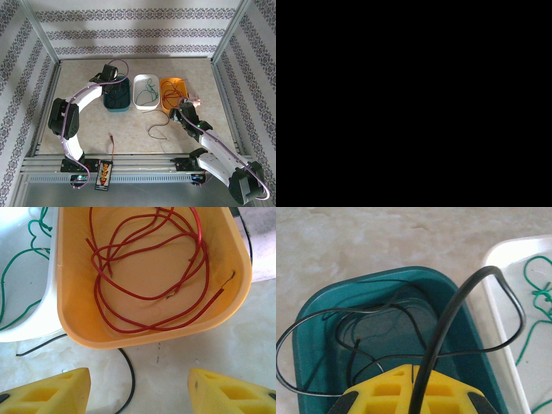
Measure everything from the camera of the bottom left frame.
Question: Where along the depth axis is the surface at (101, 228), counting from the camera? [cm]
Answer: 25.4 cm

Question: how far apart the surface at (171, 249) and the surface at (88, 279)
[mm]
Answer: 110 mm

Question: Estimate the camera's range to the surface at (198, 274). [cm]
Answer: 19.3 cm

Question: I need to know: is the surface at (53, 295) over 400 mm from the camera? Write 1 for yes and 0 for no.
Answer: 0

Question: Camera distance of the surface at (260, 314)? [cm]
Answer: 16.8 cm

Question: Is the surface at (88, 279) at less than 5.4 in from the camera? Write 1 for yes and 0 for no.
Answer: 0

